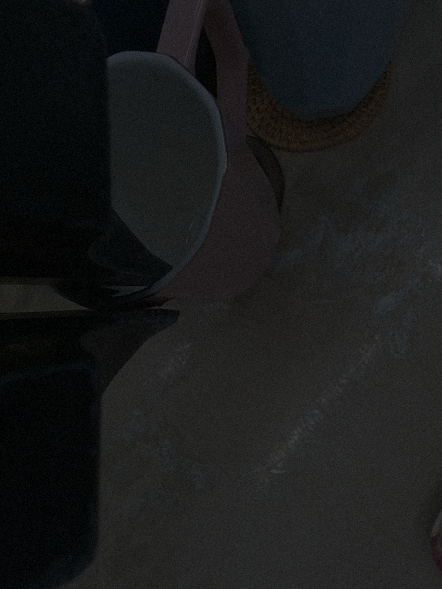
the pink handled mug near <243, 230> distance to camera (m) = 0.128
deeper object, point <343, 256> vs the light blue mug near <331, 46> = point <343, 256>
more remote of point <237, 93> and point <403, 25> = point <403, 25>
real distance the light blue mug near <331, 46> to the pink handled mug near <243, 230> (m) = 0.099
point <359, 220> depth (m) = 0.230
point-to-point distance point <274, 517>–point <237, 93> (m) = 0.243
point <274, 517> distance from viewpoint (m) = 0.233
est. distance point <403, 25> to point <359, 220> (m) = 0.129
